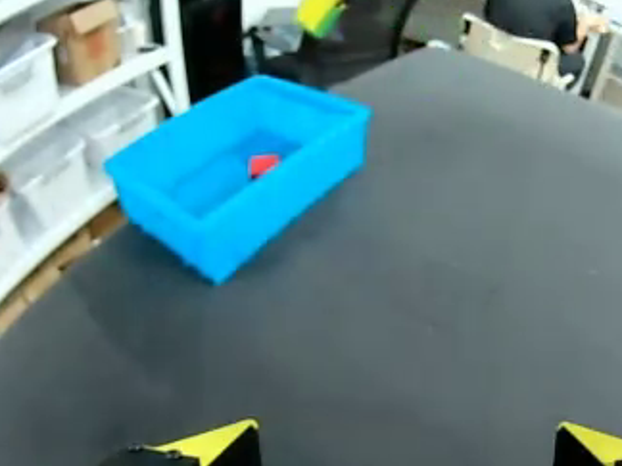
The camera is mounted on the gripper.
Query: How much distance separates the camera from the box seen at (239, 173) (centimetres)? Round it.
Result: 45 cm
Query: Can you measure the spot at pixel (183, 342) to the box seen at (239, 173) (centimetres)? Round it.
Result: 21 cm
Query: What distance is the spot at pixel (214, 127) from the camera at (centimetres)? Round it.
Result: 46 cm
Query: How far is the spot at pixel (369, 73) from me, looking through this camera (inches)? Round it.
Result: 26 in
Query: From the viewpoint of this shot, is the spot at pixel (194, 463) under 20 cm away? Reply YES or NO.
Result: YES
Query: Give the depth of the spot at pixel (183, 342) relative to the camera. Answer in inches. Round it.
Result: 12 in
